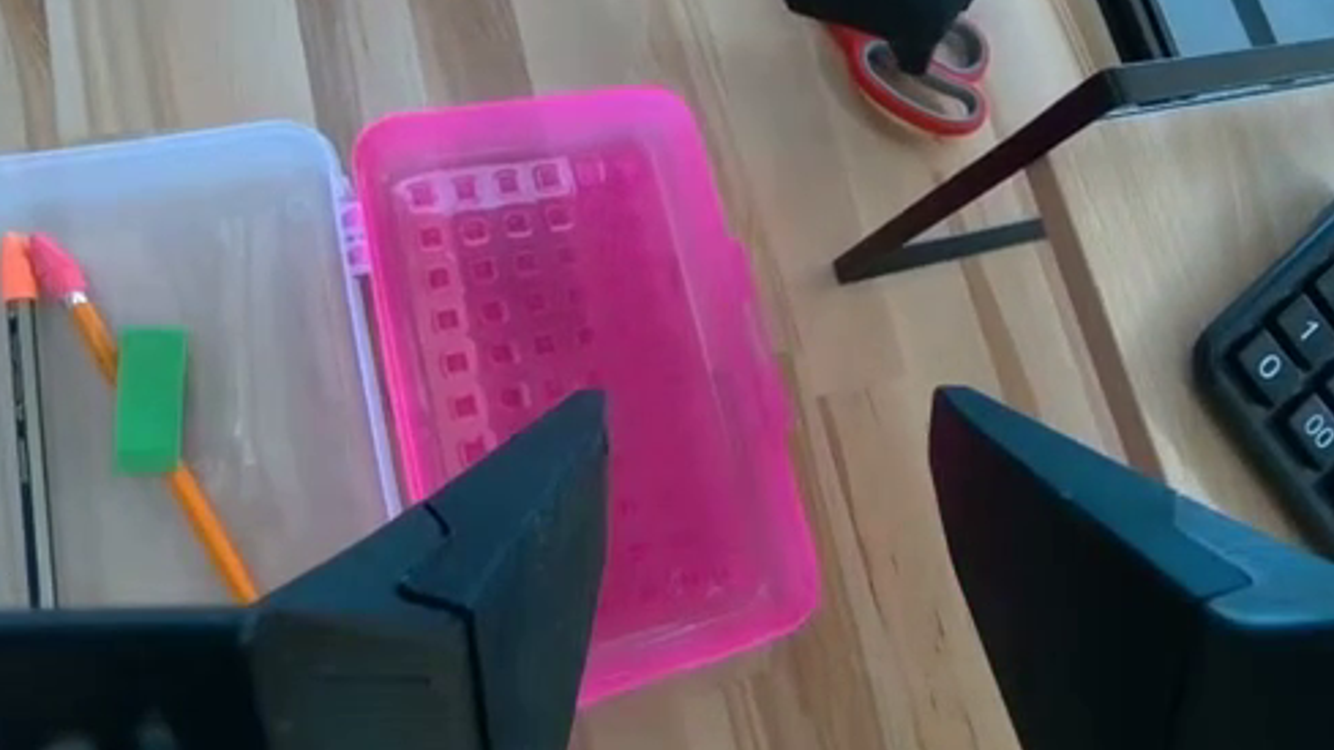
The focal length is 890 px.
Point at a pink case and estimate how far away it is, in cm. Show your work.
Pixel: (560, 268)
Endpoints: (397, 426), (772, 357)
Size in pixels = sqrt((772 - 397)^2 + (426 - 357)^2) = 381 px
True size ≈ 15.0 cm
Distance = focal length * true size / size in pixels = 890 * 15.0 / 381 = 35.0 cm
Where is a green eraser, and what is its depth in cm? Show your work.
Pixel: (154, 347)
Endpoints: (147, 474), (153, 329)
Size in pixels = sqrt((153 - 147)^2 + (474 - 329)^2) = 145 px
True size ≈ 4.8 cm
Distance = focal length * true size / size in pixels = 890 * 4.8 / 145 = 29.5 cm
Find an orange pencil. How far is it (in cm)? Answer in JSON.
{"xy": [58, 268], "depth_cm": 30.3}
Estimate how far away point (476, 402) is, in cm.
33.6
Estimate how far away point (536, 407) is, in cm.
34.1
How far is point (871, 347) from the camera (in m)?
0.39
